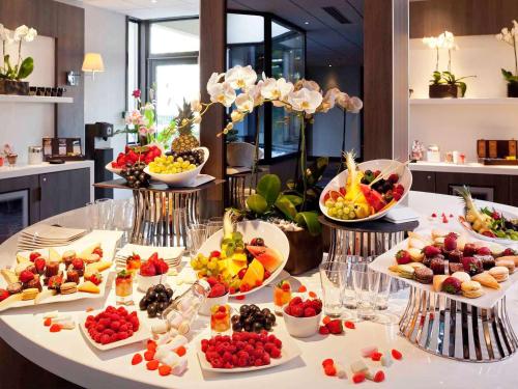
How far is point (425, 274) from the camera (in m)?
1.251
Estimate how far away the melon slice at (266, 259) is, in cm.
170.4
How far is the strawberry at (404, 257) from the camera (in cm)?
135.9
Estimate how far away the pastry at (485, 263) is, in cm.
130.8
